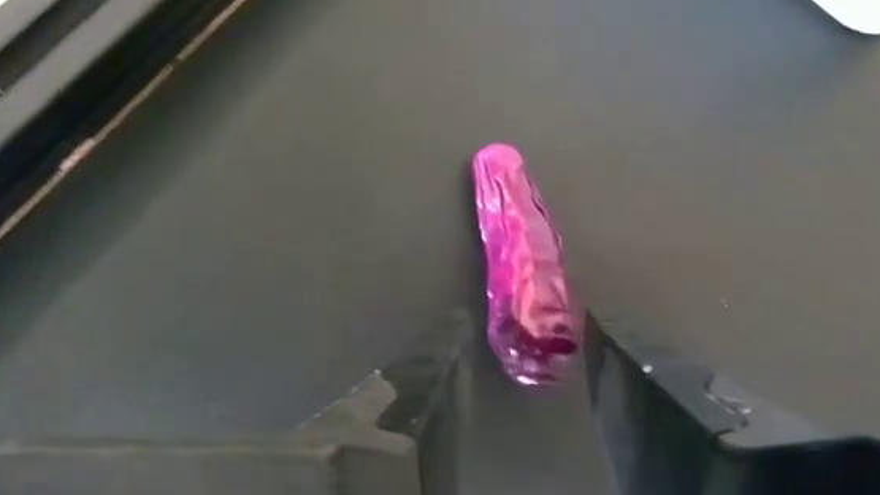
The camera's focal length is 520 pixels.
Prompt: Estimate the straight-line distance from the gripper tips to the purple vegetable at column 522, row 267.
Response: 1.4 cm

